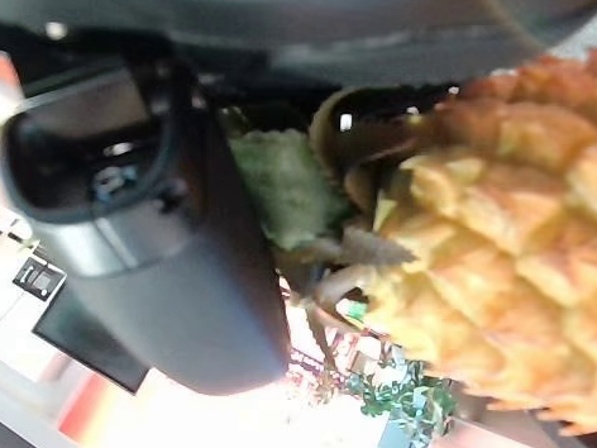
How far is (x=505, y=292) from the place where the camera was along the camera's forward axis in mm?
87

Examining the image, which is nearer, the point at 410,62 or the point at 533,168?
the point at 410,62

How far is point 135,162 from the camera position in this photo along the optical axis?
0.059 m

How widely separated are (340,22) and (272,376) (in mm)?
84

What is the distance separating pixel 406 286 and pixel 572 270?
0.034 meters

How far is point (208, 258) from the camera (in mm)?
65

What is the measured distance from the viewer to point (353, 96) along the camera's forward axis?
89 mm

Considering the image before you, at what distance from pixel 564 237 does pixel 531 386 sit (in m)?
0.036

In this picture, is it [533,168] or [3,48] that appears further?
[533,168]

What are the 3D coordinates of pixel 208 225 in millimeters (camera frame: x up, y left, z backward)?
(0, 15, -63)

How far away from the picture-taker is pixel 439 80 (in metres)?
0.062

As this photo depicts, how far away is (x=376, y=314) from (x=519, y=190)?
0.046m

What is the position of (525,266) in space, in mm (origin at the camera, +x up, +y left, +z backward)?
(-9, -48, -84)

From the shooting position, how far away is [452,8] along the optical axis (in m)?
0.048

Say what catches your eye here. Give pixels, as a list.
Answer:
- fruit (531, 234)

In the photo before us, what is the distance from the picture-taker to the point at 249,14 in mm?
48

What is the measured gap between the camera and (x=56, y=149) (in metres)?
0.059
